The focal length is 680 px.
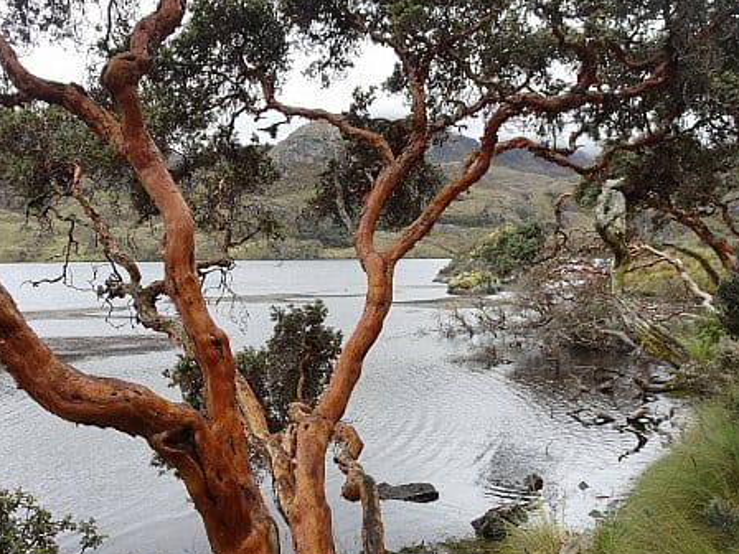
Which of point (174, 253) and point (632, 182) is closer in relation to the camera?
point (174, 253)

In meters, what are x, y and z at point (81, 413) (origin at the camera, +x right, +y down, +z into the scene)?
(-2.32, 1.09, 5.25)

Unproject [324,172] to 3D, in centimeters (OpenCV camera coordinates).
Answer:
(-80, -176, 1175)

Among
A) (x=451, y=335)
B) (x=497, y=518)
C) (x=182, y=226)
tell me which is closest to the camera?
(x=182, y=226)

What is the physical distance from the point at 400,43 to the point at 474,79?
1.06 m

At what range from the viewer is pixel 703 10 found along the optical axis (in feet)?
26.9

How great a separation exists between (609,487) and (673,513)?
8.19 meters

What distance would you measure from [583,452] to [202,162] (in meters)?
11.6

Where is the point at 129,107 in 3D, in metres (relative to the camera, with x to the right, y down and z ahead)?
(-2.38, -1.67, 6.70)

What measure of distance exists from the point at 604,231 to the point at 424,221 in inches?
226

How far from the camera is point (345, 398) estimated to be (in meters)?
7.88

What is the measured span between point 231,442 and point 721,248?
11524 millimetres

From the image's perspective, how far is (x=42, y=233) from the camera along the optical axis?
932cm

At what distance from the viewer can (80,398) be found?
17.1 feet

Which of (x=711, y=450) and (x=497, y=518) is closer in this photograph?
(x=711, y=450)

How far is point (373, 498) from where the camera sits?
275 inches

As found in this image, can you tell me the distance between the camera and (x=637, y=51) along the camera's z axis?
984 centimetres

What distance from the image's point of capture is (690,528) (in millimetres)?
5896

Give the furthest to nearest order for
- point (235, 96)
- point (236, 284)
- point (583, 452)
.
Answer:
point (236, 284), point (583, 452), point (235, 96)

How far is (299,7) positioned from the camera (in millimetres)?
9468

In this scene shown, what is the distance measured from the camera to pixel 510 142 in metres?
9.68

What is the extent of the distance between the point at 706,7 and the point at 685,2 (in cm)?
36

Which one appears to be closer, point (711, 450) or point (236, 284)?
point (711, 450)
